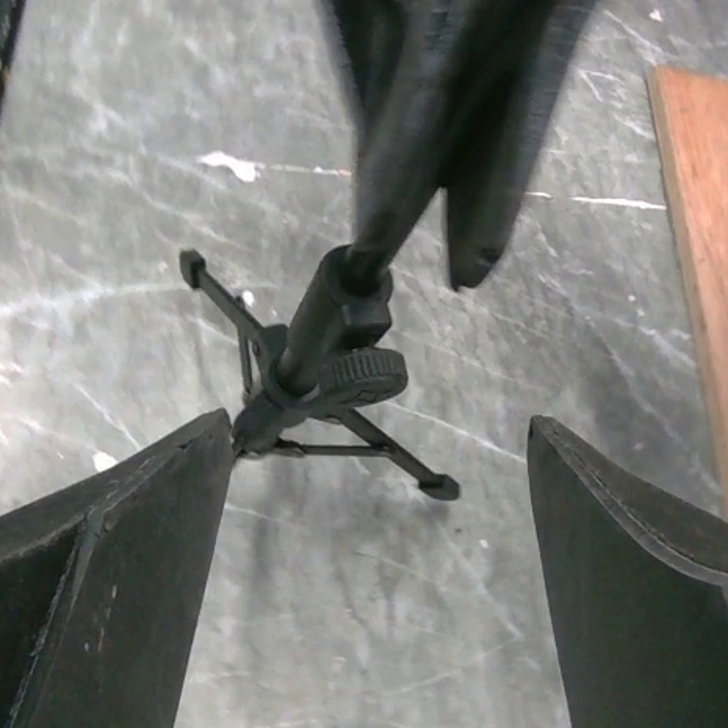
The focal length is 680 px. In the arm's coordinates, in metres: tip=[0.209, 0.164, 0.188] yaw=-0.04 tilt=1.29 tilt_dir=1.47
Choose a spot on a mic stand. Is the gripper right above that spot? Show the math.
Mic stand: at (327, 374)
Going straight down, the gripper lands at: (304, 545)
Gap right in the image ≈ -0.009 m (measured in the arm's xy plane; from this camera angle, the point appears right of the landing spot)
Gap up in the image ≈ 0.021 m
Image right, in the arm's axes = (cos(yaw), sin(yaw)) = (cos(-0.04), sin(-0.04)) = (0.999, -0.040)
Image up, in the arm's axes = (-sin(yaw), cos(yaw)) = (0.040, 0.999)
Move = gap right × image right + gap up × image up = -0.009 × (0.999, -0.040) + 0.021 × (0.040, 0.999) = (-0.008, 0.021) m
New position = tip + move = (0.209, 0.164) + (-0.008, 0.021) = (0.201, 0.185) m
Distance to move = √((-0.008)² + 0.021²) = 0.022 m
Lined up (within 0.02 m)? 0.022 ≥ 0.02, so no
